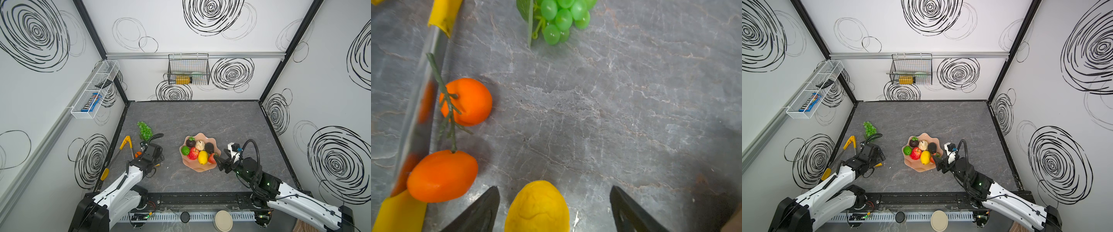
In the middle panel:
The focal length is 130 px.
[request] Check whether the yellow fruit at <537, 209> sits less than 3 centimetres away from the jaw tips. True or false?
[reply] true
